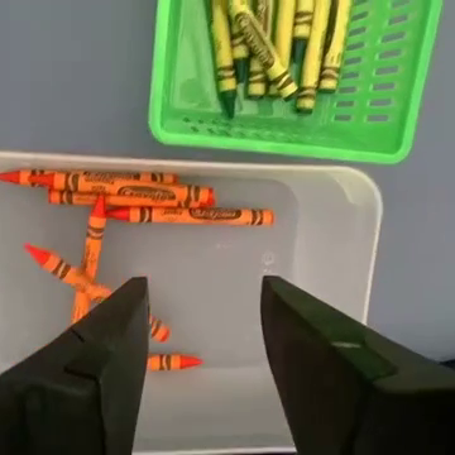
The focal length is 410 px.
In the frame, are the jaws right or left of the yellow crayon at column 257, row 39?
Left.
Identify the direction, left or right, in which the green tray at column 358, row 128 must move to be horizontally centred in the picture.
Left.
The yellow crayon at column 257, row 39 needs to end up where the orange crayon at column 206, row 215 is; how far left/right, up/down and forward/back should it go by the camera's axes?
Left by 2.3 cm, down by 8.4 cm and forward by 1.9 cm.
